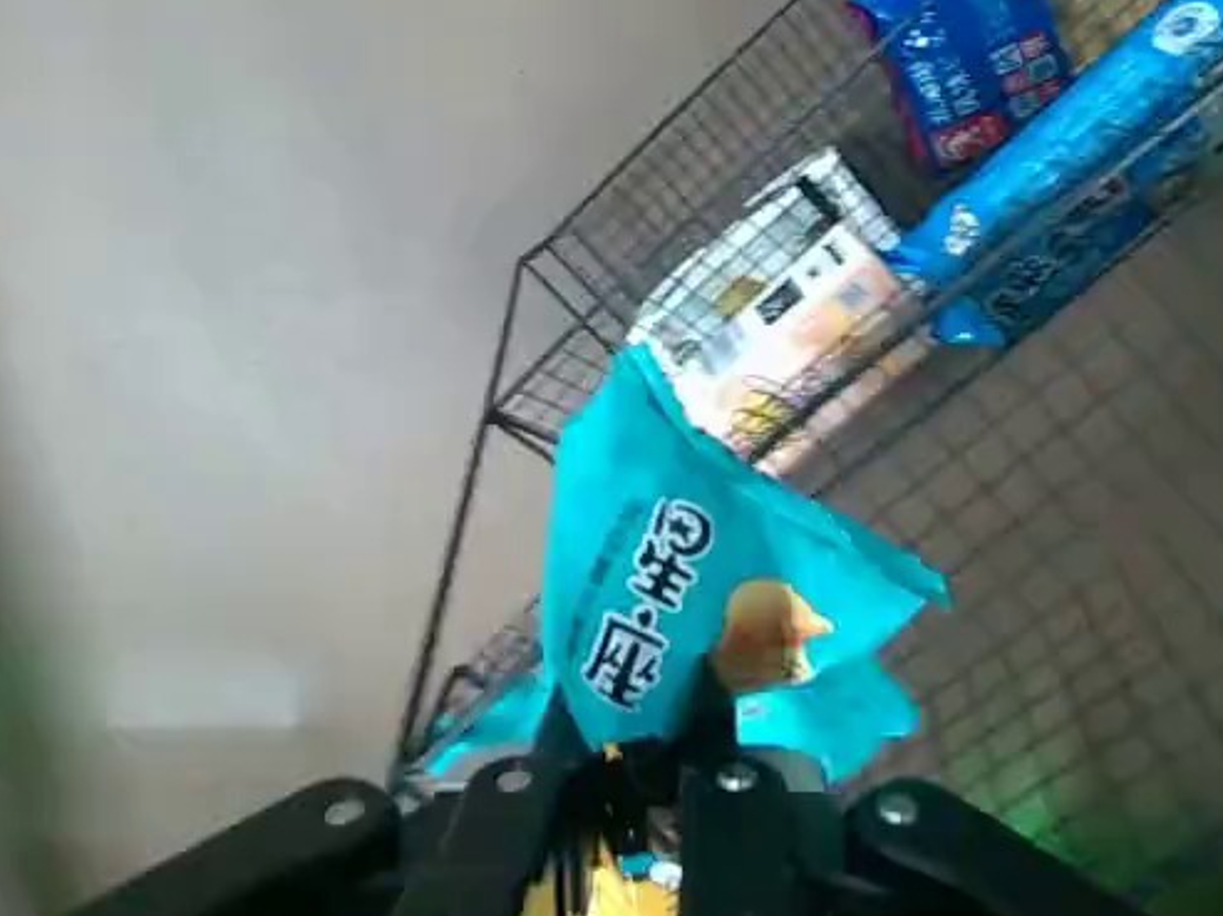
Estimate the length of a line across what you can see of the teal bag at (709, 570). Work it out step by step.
True size ≈ 4.1 cm
Opposite edges: (584, 733), (777, 482)
Size in pixels = sqrt((777 - 584)^2 + (733 - 482)^2) = 317 px
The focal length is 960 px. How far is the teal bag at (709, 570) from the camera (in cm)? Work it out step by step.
Distance = focal length * true size / size in pixels = 960 * 4.1 / 317 = 12.4 cm
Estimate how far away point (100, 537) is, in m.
0.71
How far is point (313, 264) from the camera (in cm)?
62.4
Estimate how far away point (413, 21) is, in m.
0.57
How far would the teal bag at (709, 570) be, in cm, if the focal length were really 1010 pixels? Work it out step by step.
Distance = focal length * true size / size in pixels = 1010 * 4.1 / 317 = 13.1 cm
